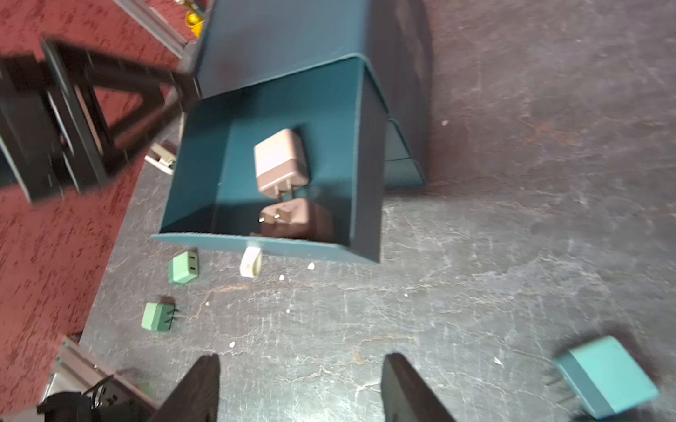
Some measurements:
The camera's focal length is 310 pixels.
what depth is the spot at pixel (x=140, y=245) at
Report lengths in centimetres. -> 59.8 centimetres.
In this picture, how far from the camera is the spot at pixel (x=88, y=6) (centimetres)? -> 61.1 centimetres.
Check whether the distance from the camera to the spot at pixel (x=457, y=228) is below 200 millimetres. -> No.
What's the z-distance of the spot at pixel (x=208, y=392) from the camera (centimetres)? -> 8.5 centimetres.
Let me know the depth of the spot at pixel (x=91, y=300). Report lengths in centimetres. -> 66.1 centimetres.
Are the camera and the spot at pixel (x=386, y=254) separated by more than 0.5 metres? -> No.
